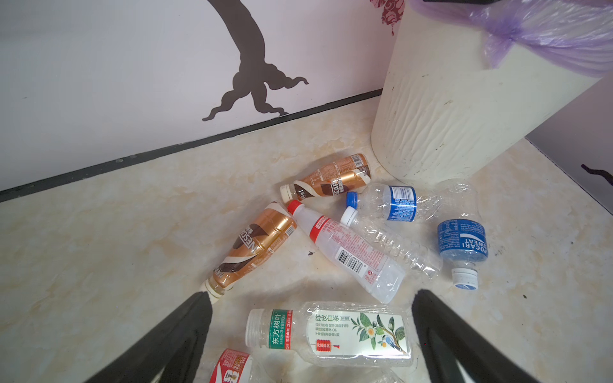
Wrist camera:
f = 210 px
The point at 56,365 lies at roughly 28.2 cm from the camera.
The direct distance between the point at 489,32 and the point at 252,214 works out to 38.5 cm.
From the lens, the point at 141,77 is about 37.4 cm away.
